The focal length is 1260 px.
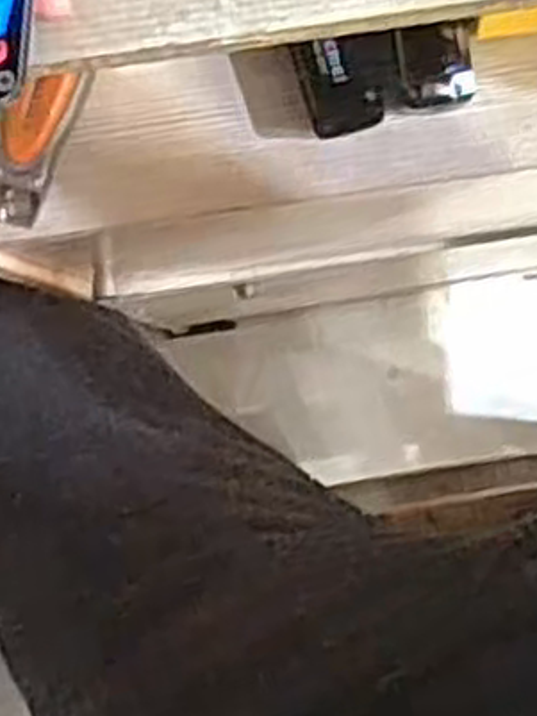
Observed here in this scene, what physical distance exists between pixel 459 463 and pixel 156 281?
0.46 meters

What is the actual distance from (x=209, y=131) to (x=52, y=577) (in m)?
0.25

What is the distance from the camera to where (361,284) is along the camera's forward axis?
47.39 inches

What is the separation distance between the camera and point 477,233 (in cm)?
86.3

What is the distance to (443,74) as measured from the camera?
571mm

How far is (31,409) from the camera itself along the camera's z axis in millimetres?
713

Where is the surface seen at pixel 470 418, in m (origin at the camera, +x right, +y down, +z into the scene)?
(0.195, 0.058, 1.232)

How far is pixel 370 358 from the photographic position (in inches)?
47.95

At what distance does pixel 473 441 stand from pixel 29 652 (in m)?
0.62

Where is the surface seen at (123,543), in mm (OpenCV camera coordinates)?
(-71, 90, 664)

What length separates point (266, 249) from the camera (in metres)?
0.89

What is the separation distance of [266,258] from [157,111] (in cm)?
28.6

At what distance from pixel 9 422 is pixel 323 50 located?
283mm

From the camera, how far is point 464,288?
4.000ft

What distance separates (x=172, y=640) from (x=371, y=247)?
34.7cm

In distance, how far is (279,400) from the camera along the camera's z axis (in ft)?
4.10

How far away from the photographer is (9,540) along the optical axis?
715mm

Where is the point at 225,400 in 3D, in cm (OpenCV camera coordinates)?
(-4.0, 3.9, 125.9)
